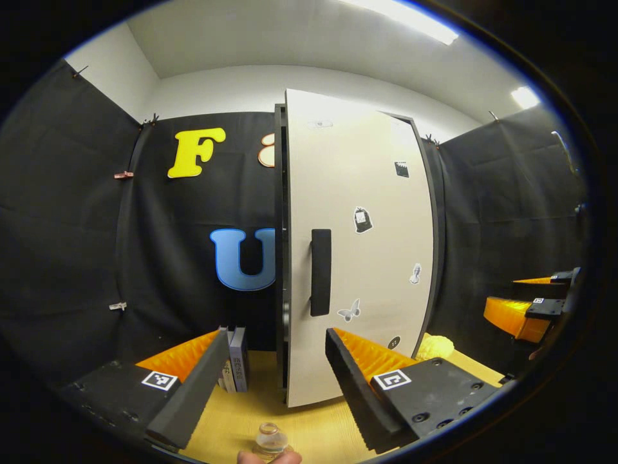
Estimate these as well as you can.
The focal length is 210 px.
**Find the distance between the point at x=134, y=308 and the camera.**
It's 65.8 centimetres away.

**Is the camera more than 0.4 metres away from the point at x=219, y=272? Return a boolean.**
true

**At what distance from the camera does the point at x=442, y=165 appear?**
Around 113.3 centimetres.

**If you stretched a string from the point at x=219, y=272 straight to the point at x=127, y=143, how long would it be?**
91.5 centimetres or so.

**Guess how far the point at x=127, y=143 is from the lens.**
The depth is 65.3 centimetres.

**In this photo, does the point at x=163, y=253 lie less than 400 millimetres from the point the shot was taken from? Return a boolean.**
false

